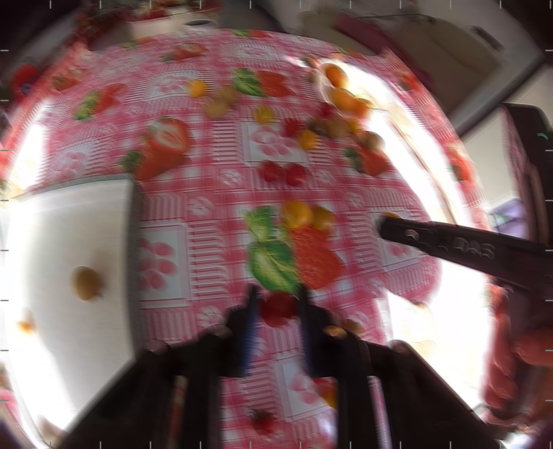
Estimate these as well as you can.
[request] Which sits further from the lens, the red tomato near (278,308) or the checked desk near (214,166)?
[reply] the checked desk
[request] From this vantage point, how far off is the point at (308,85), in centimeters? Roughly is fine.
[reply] 27 centimeters
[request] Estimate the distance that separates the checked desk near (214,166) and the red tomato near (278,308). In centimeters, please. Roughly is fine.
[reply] 15 centimeters
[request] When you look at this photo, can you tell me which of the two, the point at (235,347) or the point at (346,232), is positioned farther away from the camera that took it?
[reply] the point at (346,232)
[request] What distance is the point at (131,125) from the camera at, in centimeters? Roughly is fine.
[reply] 18 centimeters
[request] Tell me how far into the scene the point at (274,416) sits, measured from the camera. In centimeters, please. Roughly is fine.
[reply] 13 centimeters
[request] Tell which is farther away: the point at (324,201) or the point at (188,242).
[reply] the point at (324,201)
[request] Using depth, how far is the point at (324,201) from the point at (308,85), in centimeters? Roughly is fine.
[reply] 21 centimeters
